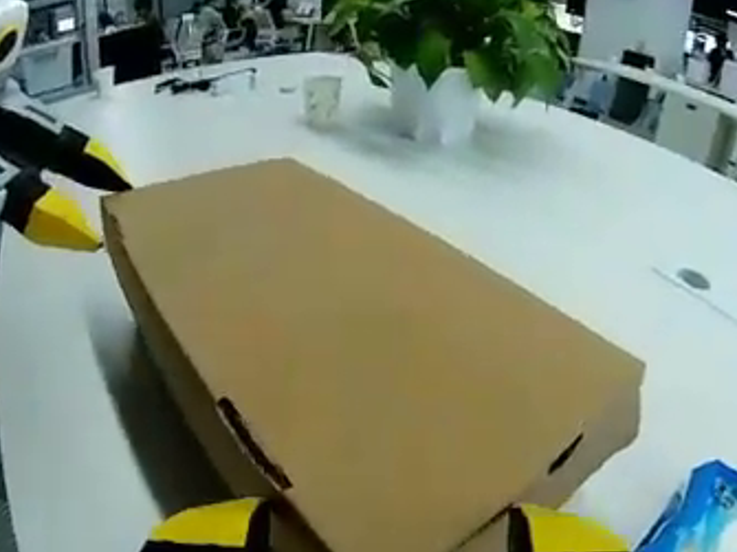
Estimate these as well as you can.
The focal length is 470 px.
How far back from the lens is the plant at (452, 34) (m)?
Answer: Roughly 0.566 m
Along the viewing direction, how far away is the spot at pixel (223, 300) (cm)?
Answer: Roughly 17.7 cm
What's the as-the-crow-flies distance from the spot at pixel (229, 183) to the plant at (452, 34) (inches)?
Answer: Roughly 17.1 in
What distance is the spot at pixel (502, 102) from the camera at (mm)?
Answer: Roughly 1061 mm
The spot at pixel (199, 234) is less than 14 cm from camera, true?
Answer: No
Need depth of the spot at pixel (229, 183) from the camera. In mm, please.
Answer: Roughly 293 mm
